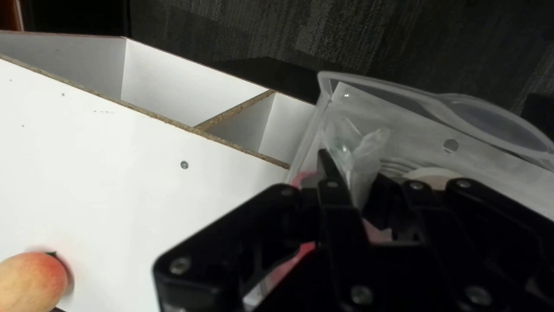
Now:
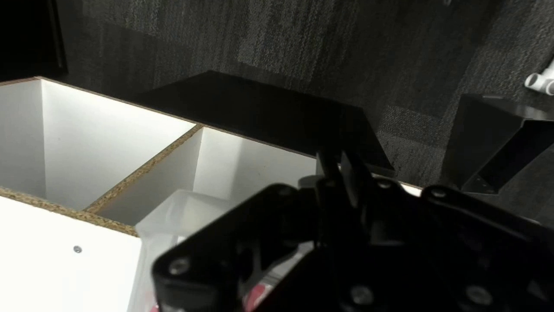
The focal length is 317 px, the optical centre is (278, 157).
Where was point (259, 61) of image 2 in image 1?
[316, 49]
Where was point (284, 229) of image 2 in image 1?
on the gripper
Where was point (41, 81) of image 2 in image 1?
[126, 40]
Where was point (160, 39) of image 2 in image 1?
[222, 24]
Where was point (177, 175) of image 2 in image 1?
[252, 133]
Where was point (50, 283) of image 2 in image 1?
[150, 200]
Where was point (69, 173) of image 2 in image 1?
hidden
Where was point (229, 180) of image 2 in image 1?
[294, 149]
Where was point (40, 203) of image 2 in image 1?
[155, 116]
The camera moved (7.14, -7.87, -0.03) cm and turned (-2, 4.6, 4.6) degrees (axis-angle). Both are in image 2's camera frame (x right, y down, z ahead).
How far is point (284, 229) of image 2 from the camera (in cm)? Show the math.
Same point in image 1: it moves with the camera, so can't triangulate
Estimated depth ≈ 12.0 cm
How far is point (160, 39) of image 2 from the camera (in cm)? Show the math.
Same point in image 1: (222, 24)
Lens distortion: small
With the camera's turn undone = (222, 24) rotated by (2, -4.6, -4.6) degrees = (183, 14)
Shift in y = 14 − 39 = -25 px
Pixels from centre = 14 − 157 = -143 px
Depth = (focal length × move down − pixels from centre × move ahead) / shift = (317 × (-7.87) − (-143) × (-0.03)) / (-25) = (-2494.79 − 4.29) / (-25) = -2499.08 / (-25) = 100.0 cm
